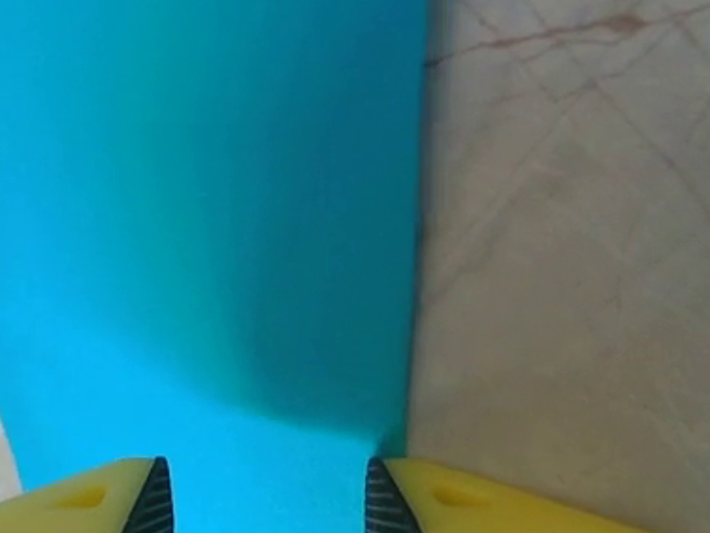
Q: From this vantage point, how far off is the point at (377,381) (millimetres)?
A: 87 mm.
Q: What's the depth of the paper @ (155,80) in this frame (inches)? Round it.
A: 3 in.
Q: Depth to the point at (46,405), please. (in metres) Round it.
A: 0.14 m.
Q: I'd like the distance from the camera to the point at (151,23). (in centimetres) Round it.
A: 8 cm.
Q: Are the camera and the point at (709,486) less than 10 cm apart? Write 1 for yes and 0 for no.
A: 1
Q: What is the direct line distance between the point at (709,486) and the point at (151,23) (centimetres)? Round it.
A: 7 cm.
